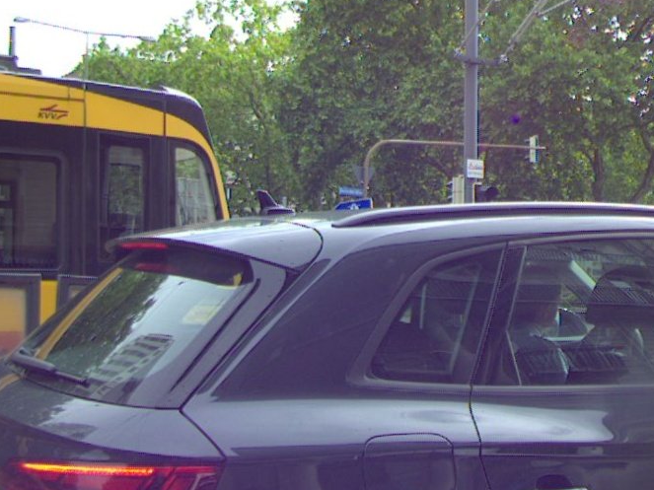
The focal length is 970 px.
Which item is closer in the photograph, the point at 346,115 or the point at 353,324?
the point at 353,324

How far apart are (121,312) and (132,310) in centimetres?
6

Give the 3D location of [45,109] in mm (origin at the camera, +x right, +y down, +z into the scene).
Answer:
(-2939, -1370, 10450)

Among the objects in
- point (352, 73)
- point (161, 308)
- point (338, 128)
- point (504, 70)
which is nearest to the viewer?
point (161, 308)

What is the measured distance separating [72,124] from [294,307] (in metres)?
8.79

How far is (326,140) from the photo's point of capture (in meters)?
52.4

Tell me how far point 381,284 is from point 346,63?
44.7 meters

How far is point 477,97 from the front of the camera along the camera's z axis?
3865cm

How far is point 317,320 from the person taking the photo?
224 cm

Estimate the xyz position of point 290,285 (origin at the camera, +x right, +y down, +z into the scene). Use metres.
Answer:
(-0.08, 0.09, 2.21)

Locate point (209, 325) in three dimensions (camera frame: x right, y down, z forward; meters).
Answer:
(-0.25, 0.17, 2.14)

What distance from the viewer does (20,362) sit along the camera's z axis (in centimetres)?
258

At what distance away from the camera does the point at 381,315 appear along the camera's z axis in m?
2.29

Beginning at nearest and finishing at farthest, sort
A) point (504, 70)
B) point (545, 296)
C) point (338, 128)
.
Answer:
point (545, 296) → point (504, 70) → point (338, 128)

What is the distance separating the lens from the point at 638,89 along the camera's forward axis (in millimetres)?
36903

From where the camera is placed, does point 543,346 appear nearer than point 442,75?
Yes

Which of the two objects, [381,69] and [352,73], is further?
[381,69]

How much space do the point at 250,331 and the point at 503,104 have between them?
35989 mm

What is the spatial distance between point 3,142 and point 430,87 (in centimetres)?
3369

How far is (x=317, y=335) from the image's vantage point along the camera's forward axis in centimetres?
217

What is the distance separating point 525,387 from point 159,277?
5.35 ft

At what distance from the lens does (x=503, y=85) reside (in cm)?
3641

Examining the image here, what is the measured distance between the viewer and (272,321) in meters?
2.18
